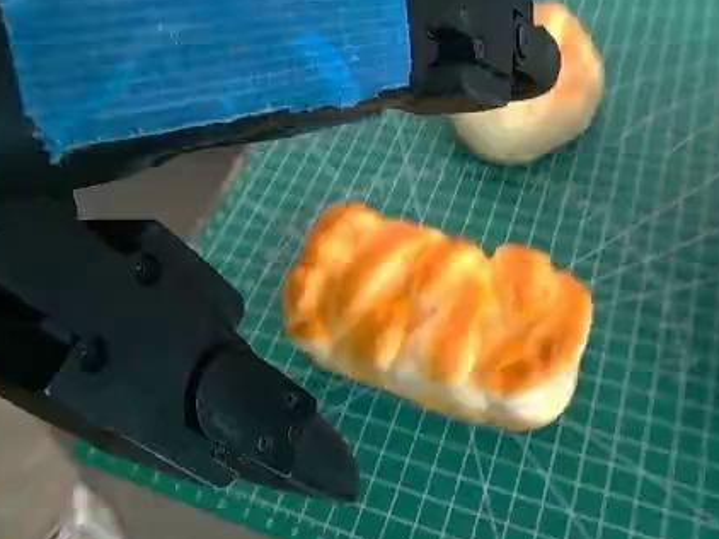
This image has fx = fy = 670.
Operator: Does a 89 millimetres opening suffice to grasp the braided bread across its width? (yes/no)
Robot: yes
Operator: How far does the braided bread lie from the point of view of this shot in mm? Digits only.
Robot: 217
Operator: Tell me the actual length of the braided bread. In mm, please. Digits only.
Robot: 105
